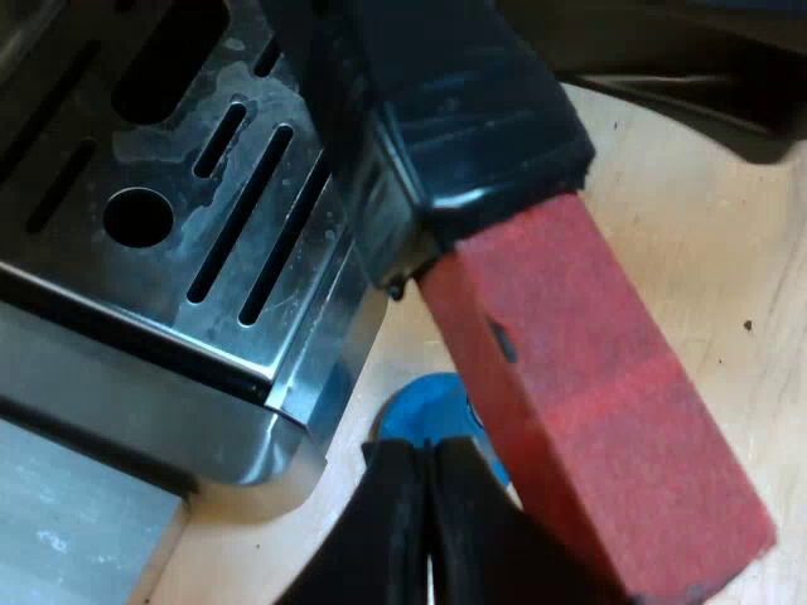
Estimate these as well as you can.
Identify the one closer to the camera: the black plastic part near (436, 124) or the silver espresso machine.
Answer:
the black plastic part
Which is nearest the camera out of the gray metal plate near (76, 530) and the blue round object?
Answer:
the gray metal plate
